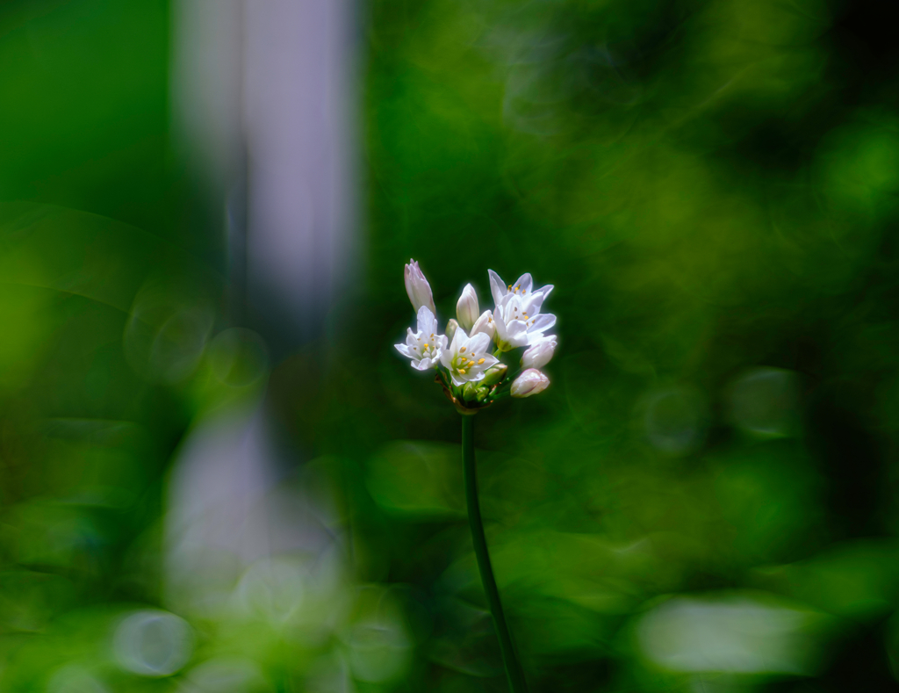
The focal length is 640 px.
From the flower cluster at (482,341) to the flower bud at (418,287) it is 2.2 cm.
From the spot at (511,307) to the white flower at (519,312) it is 0.3 cm.
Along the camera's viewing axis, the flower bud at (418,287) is 16.0 cm out.
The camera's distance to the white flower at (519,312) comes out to 16.9 cm.
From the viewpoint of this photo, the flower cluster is 15.2 cm away.
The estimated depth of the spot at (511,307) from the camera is 16.6 cm.
